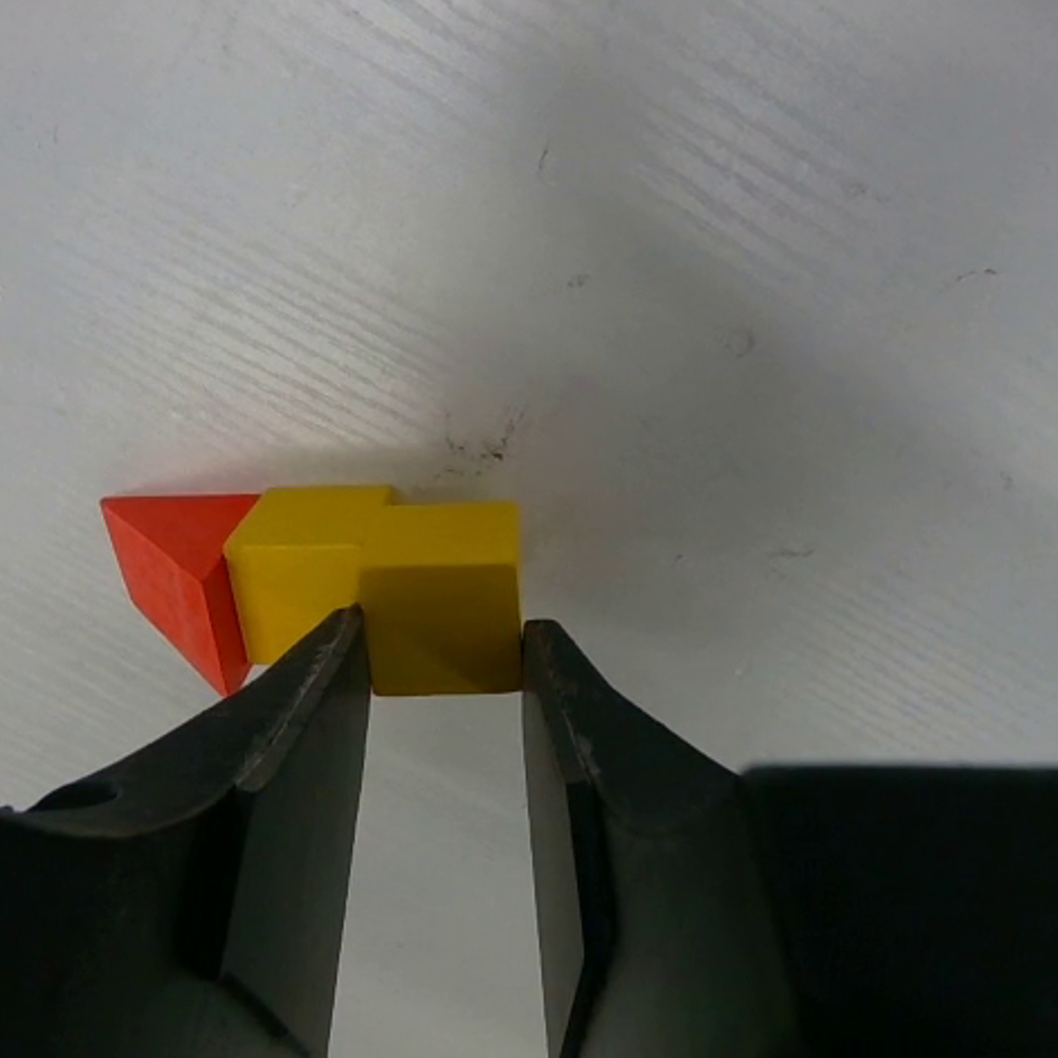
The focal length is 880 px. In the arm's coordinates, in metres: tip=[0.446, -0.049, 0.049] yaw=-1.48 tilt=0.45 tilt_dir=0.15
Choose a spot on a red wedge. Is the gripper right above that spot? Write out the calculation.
Red wedge: at (176, 573)
Where the gripper would land: (448, 633)
Gap right in the picture ≈ -0.049 m
Gap up in the picture ≈ 0.006 m
Picture right, in the arm's axes = (cos(yaw), sin(yaw)) = (cos(-1.48), sin(-1.48)) = (0.091, -0.996)
Picture up, in the arm's axes = (-sin(yaw), cos(yaw)) = (0.996, 0.091)
Move = gap right × picture right + gap up × picture up = -0.049 × (0.091, -0.996) + 0.006 × (0.996, 0.091) = (0.002, 0.049) m
Target = tip + move = (0.446, -0.049) + (0.002, 0.049) = (0.448, 0.000) m
Distance to move = √(0.002² + 0.049²) = 0.049 m
Lined up (within 0.02 m)? 0.049 ≥ 0.02, so no
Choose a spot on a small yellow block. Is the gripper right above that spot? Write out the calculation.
Small yellow block: at (443, 598)
Where the gripper would land: (448, 633)
Gap right in the picture ≈ -0.001 m
Gap up in the picture ≈ 0.008 m
Picture right, in the arm's axes = (cos(yaw), sin(yaw)) = (cos(-1.48), sin(-1.48)) = (0.091, -0.996)
Picture up, in the arm's axes = (-sin(yaw), cos(yaw)) = (0.996, 0.091)
Move = gap right × picture right + gap up × picture up = -0.001 × (0.091, -0.996) + 0.008 × (0.996, 0.091) = (0.008, 0.002) m
Target = tip + move = (0.446, -0.049) + (0.008, 0.002) = (0.454, -0.047) m
Distance to move = √(0.008² + 0.002²) = 0.008 m
Lined up (within 0.02 m)? 0.008 < 0.02, so yes
